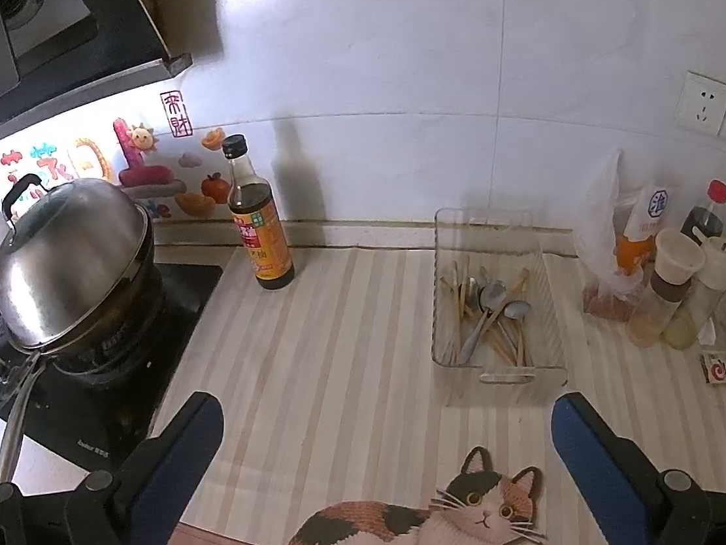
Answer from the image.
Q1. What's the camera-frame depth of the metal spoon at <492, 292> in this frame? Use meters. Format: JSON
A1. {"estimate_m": 0.567}

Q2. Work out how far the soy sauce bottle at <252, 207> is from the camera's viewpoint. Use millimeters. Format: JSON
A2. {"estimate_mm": 507}

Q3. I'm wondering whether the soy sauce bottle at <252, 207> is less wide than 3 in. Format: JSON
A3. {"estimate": true}

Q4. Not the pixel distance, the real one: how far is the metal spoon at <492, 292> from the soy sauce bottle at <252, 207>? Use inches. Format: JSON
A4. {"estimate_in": 14.0}

